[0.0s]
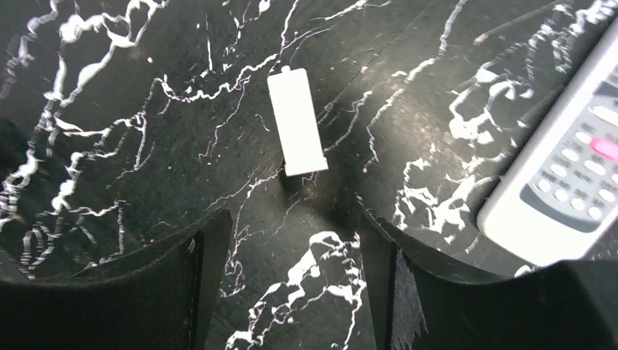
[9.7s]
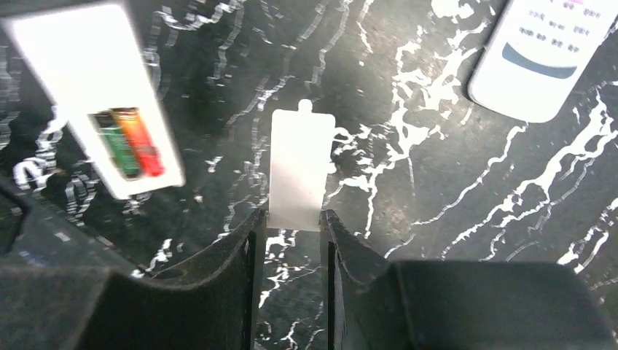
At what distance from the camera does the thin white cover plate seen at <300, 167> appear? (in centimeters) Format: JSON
{"value_cm": 12.9}
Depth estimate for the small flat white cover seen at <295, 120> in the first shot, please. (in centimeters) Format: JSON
{"value_cm": 19.3}
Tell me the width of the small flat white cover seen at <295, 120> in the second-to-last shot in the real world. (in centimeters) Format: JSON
{"value_cm": 2.4}
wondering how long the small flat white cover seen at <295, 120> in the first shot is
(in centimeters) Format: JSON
{"value_cm": 6.5}
